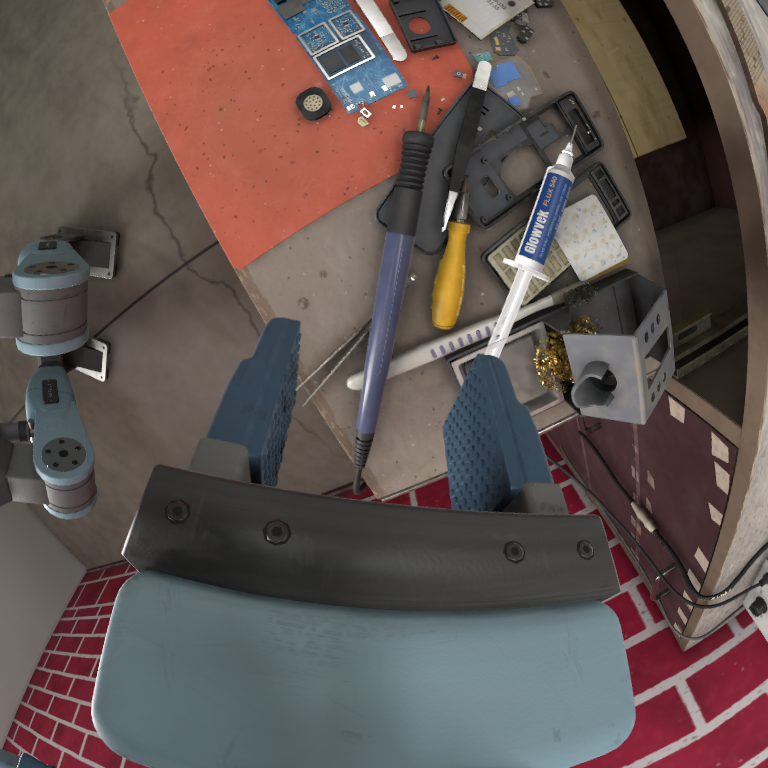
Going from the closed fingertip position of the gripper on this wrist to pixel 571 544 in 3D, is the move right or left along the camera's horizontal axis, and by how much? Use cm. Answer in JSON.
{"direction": "right", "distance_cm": 4.0}

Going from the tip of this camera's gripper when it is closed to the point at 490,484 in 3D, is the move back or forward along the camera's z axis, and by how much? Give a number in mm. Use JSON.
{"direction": "back", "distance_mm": 37}

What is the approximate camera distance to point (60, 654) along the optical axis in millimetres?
826

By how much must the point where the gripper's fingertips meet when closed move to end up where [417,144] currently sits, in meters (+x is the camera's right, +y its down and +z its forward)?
(0.018, -0.120, 0.037)

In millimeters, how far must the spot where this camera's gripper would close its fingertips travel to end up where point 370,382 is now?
93

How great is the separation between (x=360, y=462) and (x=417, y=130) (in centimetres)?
20.5

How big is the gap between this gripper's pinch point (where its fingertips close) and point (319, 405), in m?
0.13

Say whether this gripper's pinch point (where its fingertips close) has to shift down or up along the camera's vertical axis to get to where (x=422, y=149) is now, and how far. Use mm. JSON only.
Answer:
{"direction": "up", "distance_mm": 118}

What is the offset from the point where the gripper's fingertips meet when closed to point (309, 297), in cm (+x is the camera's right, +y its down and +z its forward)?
(-4.3, -5.0, 9.1)

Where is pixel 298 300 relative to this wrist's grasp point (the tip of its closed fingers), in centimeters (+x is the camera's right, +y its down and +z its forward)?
(-5.0, -4.9, 9.1)

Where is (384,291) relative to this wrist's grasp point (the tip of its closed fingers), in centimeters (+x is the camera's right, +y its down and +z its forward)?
(0.2, -4.8, 7.0)

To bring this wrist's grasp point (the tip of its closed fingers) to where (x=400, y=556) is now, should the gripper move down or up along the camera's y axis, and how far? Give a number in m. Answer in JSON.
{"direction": "down", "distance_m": 0.031}

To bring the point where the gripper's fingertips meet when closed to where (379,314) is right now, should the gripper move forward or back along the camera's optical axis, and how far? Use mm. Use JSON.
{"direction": "forward", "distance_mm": 76}

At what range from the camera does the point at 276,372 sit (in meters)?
0.10

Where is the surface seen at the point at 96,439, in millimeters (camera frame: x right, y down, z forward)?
(-959, 185, 1016)

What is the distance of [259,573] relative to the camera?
0.05 m

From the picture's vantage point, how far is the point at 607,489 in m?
0.54

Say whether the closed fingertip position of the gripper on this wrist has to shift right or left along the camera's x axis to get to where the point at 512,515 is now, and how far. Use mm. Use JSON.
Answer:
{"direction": "right", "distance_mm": 27}
